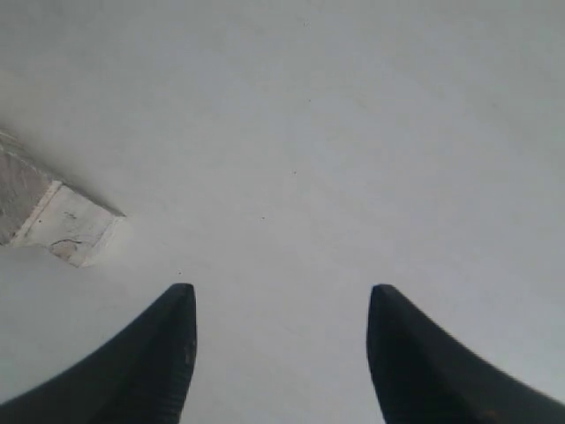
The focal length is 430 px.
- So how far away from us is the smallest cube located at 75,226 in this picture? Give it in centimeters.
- 27.7 centimeters.
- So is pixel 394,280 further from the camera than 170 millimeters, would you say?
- Yes.
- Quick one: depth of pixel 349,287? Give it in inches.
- 13.4 inches.
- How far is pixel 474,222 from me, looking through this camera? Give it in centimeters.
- 35.7 centimeters.
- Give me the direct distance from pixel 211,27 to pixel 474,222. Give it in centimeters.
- 26.0 centimeters.
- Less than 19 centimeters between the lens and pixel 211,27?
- No.
